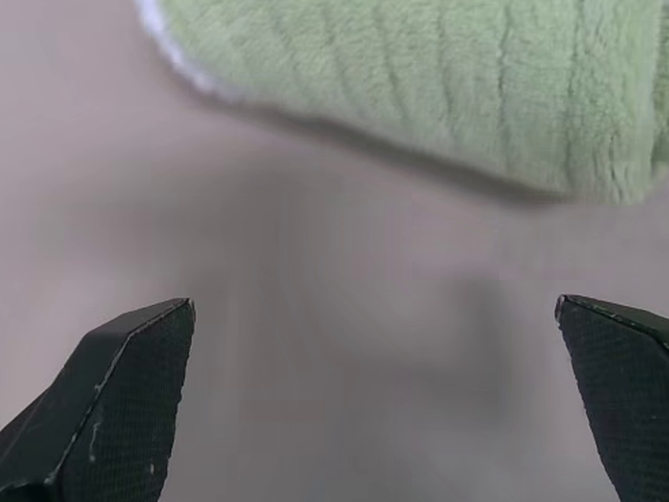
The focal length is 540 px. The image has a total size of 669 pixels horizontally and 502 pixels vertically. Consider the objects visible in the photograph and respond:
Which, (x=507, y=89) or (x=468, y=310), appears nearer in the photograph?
(x=507, y=89)

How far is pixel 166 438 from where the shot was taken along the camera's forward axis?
8.5 centimetres

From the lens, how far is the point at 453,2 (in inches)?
3.97

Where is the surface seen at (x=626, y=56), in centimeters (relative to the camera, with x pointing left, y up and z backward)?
(-5.1, 3.4, -9.5)

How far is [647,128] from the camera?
0.103m

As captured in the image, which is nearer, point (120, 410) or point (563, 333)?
point (120, 410)

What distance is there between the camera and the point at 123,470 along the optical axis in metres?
0.068

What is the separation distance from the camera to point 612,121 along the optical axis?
0.101m

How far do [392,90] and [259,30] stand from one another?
0.109 ft

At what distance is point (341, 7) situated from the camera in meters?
0.110

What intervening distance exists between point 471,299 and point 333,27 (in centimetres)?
8.0

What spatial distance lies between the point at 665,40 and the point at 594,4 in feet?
0.052

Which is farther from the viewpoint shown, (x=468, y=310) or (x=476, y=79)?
(x=468, y=310)

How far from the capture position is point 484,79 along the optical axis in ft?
0.347

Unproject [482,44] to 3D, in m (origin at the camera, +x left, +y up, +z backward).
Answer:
(-0.028, 0.039, -0.102)

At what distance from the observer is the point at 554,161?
0.373 feet

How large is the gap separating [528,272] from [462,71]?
0.068 m

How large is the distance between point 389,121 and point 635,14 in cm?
5.2

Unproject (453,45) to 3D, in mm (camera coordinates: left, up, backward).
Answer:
(-23, 40, -104)

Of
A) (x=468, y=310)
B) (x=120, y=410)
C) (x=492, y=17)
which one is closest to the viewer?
(x=120, y=410)

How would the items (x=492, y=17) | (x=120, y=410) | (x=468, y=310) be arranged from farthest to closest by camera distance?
(x=468, y=310) > (x=492, y=17) > (x=120, y=410)

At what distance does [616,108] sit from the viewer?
0.099 metres
